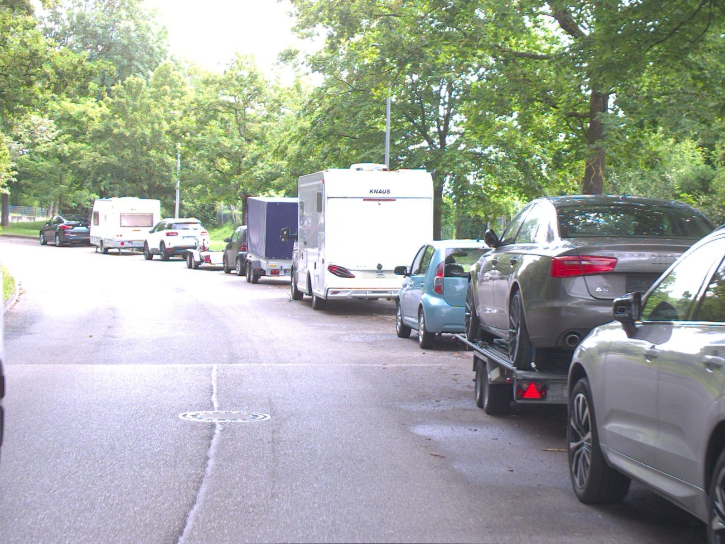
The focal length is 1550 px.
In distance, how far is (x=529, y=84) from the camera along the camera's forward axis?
34.3m

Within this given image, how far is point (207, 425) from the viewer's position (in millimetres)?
12569

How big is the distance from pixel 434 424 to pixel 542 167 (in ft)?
97.0

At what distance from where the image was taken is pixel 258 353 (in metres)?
20.6

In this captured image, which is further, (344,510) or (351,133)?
(351,133)

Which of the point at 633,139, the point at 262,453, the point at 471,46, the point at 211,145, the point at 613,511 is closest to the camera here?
the point at 613,511

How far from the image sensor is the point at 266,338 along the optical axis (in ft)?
75.7

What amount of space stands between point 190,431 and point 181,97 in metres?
67.3

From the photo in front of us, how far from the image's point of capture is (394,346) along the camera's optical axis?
72.8ft

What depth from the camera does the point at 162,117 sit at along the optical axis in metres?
77.7

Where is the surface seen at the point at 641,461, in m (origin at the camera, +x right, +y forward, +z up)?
(1.42, 7.87, -0.95)

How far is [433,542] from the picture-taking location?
797cm

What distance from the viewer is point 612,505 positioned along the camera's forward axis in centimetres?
884

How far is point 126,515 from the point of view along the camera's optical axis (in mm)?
8594

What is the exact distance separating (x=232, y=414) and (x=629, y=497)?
5.24m

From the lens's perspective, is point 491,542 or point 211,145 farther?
point 211,145

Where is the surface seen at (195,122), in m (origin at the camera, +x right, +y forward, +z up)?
(-7.09, 65.84, 6.30)

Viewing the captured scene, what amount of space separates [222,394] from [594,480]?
6803 millimetres

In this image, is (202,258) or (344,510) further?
(202,258)

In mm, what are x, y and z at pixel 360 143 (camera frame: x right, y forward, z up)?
(-48, 43673, 3603)

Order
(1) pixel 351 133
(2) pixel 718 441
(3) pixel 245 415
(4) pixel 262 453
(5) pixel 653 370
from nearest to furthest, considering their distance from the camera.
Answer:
1. (2) pixel 718 441
2. (5) pixel 653 370
3. (4) pixel 262 453
4. (3) pixel 245 415
5. (1) pixel 351 133

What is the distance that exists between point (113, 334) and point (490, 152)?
1932 cm

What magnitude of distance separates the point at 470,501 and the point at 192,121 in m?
57.4
